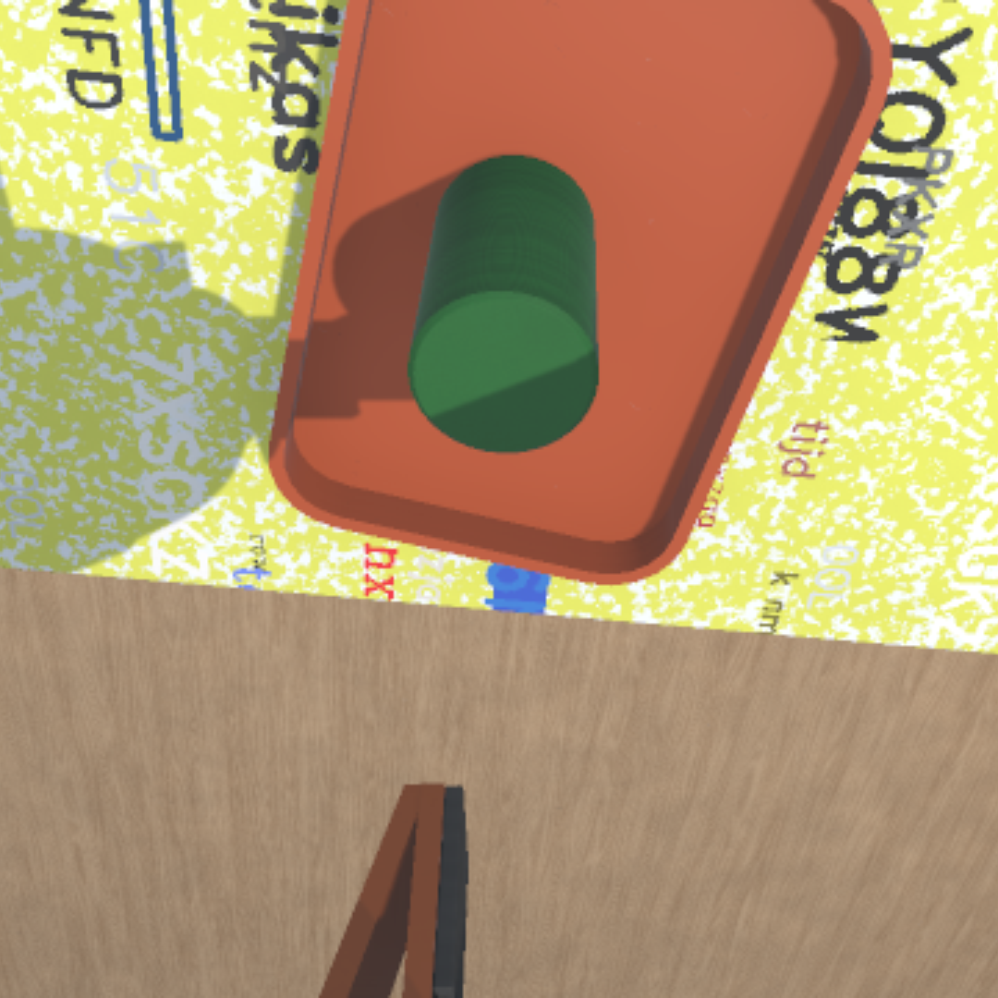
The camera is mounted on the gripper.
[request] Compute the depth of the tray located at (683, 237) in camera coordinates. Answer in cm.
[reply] About 28.0 centimeters.
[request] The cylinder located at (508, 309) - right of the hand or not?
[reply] No.
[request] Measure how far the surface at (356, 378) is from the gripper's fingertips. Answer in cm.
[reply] About 20.3 centimeters.
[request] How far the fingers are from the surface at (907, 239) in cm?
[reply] About 19.1 centimeters.
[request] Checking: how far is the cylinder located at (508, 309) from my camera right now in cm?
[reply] About 22.2 centimeters.
